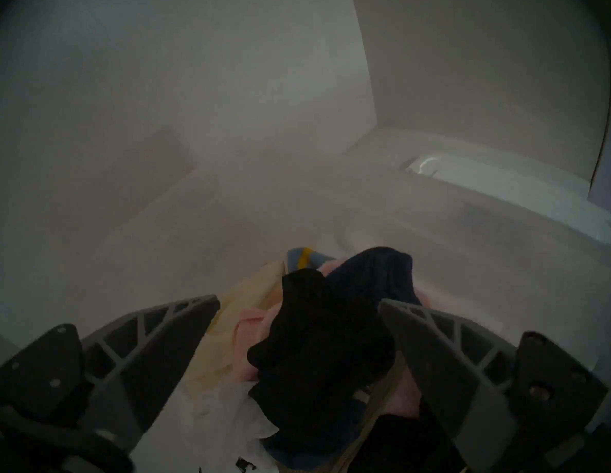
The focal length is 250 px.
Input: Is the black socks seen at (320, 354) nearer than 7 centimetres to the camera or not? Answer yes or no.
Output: No
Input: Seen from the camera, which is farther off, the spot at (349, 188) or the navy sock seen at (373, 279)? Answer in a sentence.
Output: Of the two, the spot at (349, 188) and the navy sock seen at (373, 279), the farther is the spot at (349, 188).
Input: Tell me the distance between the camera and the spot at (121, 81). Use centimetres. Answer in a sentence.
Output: Measured from the camera, the spot at (121, 81) is 29.4 centimetres away.
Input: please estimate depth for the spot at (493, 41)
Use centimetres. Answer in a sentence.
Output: The spot at (493, 41) appears at a camera distance of 33.4 centimetres.
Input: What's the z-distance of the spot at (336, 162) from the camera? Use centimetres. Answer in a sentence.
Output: The camera sees the spot at (336, 162) at a depth of 61.4 centimetres.
